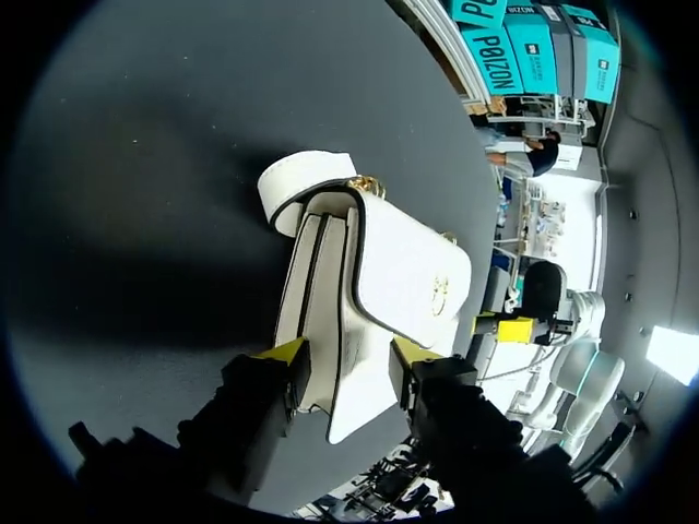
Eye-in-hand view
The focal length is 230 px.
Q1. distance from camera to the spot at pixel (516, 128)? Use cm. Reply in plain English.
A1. That's 243.4 cm.

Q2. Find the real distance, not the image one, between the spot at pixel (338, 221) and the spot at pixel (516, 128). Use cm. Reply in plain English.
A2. Estimated: 402.3 cm.

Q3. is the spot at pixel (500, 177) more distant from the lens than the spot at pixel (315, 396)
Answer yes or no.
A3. Yes

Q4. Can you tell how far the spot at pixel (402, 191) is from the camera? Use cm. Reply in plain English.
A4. 20.5 cm, roughly.

